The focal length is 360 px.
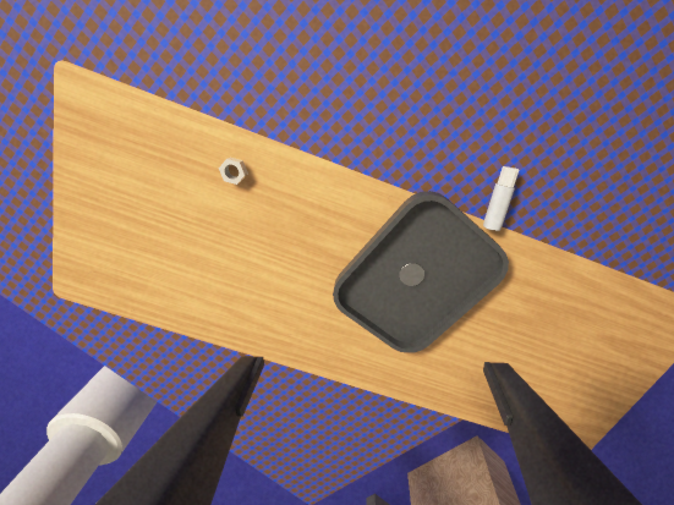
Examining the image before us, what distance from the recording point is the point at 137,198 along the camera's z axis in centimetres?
34.0

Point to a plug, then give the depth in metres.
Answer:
(500, 198), 0.299 metres

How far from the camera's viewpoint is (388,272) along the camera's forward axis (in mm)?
346

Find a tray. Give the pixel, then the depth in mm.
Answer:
[444,263], 338 mm

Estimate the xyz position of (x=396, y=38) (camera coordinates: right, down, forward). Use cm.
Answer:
(4.6, -16.1, 27.5)

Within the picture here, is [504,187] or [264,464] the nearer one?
[504,187]

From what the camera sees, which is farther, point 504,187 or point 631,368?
point 631,368

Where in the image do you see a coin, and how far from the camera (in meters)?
[411,274], 0.343 meters

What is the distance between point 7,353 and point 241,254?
1.69 meters

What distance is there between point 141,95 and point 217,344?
24.8 centimetres

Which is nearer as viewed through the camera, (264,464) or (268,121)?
(268,121)

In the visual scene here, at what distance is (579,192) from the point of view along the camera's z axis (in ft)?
1.00

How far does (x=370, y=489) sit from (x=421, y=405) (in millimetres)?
1564

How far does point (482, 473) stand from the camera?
133.3 cm

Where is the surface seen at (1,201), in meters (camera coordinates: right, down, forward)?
(-0.310, -0.047, 0.352)

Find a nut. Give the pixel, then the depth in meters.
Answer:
(229, 175), 0.320 meters

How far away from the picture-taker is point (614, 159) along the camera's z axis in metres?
0.29

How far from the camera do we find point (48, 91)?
0.31m

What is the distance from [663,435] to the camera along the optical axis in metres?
1.41

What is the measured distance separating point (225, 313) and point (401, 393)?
218 mm

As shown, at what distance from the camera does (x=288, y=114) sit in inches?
11.88
